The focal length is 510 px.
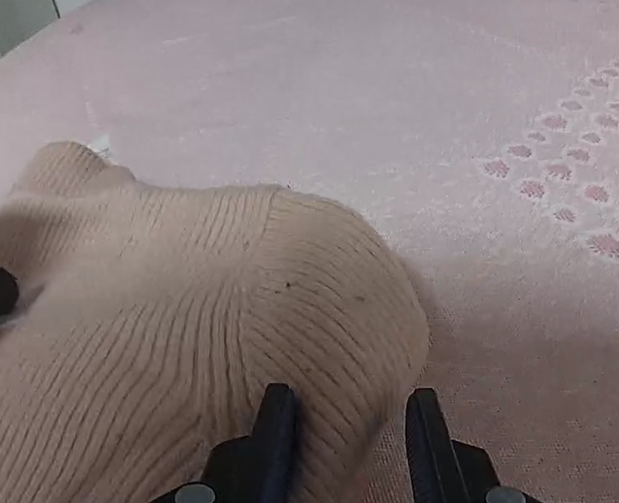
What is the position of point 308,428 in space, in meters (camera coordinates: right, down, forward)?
(-0.001, 0.039, 0.109)

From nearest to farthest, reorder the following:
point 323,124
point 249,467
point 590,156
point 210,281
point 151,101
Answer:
point 249,467 → point 210,281 → point 590,156 → point 323,124 → point 151,101

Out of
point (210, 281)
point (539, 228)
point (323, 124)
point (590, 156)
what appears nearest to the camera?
point (210, 281)

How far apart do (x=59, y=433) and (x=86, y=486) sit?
0.02 meters

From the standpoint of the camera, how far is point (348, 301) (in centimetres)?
13.9

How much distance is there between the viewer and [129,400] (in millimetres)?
120

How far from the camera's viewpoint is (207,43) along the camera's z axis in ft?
1.73

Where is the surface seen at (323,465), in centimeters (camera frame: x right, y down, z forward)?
(0.2, 4.6, 10.4)

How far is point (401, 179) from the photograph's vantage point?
0.26m

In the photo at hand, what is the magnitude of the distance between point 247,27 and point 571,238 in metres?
0.46

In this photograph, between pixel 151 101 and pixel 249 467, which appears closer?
pixel 249 467

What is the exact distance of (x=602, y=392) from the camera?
149 millimetres

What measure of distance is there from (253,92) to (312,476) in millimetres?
336

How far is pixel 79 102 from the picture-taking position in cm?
48.2

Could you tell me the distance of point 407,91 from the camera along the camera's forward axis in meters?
0.34

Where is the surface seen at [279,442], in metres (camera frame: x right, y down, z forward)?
(-0.006, 0.036, 0.092)

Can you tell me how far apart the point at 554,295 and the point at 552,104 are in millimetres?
171

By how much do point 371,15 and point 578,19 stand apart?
21.4cm

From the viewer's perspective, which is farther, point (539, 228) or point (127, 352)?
point (539, 228)

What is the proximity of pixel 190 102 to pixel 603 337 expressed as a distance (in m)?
0.35

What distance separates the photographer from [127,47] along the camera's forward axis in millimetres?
613

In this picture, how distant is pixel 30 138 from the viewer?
443mm

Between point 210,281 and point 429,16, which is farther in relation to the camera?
point 429,16
